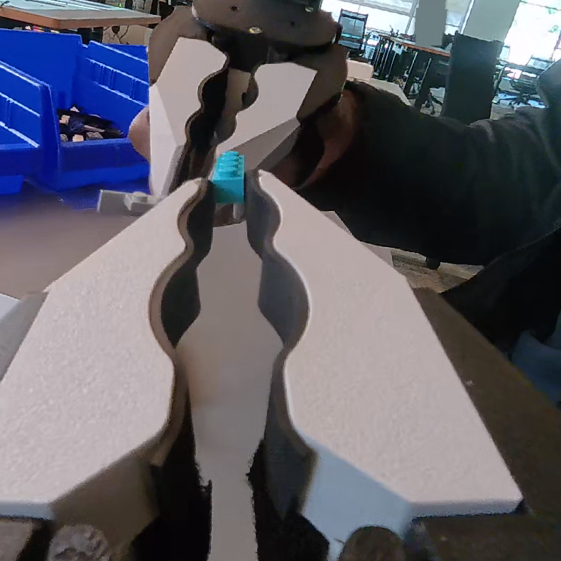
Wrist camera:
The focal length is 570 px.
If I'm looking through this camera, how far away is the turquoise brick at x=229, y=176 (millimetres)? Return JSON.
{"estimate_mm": 146}

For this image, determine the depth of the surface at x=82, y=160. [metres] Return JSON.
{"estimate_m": 0.518}

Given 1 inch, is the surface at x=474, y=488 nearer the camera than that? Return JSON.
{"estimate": false}

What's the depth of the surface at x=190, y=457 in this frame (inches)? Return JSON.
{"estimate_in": 11.1}

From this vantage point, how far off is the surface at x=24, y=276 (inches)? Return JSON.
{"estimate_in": 15.3}

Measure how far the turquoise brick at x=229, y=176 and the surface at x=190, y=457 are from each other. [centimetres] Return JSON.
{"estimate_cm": 17.8}

